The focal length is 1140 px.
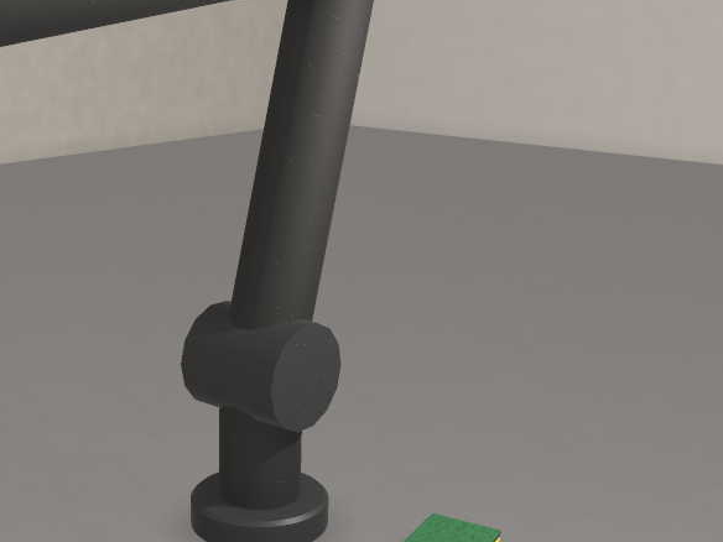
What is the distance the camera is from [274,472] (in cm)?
110.4

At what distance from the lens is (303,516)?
110.3cm

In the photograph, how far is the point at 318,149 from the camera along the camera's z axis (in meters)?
1.076

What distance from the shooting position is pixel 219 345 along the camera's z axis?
1.082 metres

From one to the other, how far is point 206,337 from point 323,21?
0.319 m

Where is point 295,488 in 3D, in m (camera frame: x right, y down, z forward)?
(-0.066, 0.217, 1.129)

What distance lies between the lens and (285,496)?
3.665 feet

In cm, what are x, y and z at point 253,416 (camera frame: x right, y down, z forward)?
(-10.4, 13.9, 108.4)

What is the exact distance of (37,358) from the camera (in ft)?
5.388

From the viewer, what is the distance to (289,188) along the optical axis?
1.073 metres

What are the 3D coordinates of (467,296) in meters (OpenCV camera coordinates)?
(0.191, 0.046, 2.069)

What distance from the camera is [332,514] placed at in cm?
118.5

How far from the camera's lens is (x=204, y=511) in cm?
110.5
